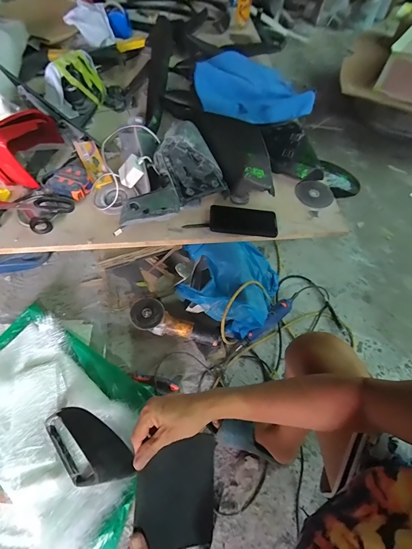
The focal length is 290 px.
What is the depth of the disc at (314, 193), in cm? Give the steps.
Endpoints: (295, 195), (333, 195)
True span ≈ 10.5 cm
Span in pixels = 333 - 295 = 38 px
Depth = focal length × true span / span in pixels = 290 × 10.5 / 38 = 80.1 cm
